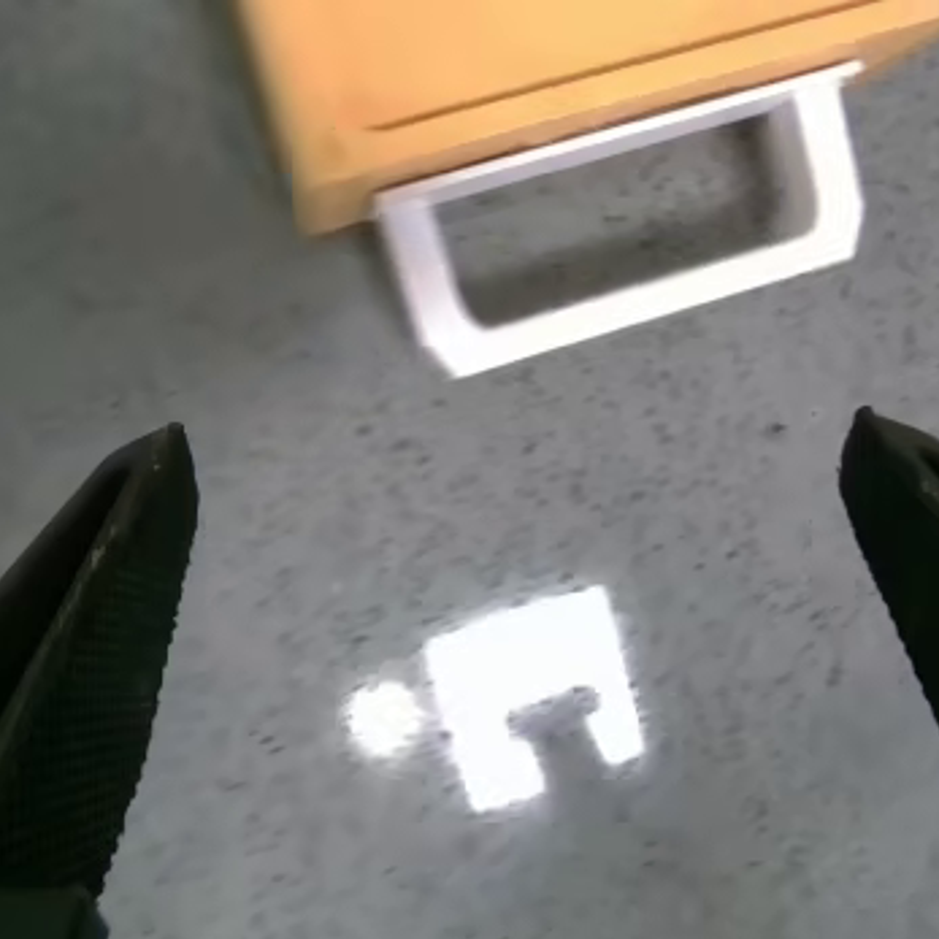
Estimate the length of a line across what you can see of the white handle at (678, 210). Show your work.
True size ≈ 14.7 cm
Opposite edges: (401, 290), (853, 161)
Size in the image = √((853 - 401)² + (290 - 161)²) = 470 px
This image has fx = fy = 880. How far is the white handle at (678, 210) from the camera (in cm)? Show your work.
Distance from the camera = focal length × true size / size in the image = 880 × 14.7 / 470 = 27.5 cm
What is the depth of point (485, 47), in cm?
22.0
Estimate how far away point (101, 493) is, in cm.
9.9
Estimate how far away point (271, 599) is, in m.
0.300
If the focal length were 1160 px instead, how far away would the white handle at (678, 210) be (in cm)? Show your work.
Distance from the camera = focal length × true size / size in the image = 1160 × 14.7 / 470 = 36.3 cm
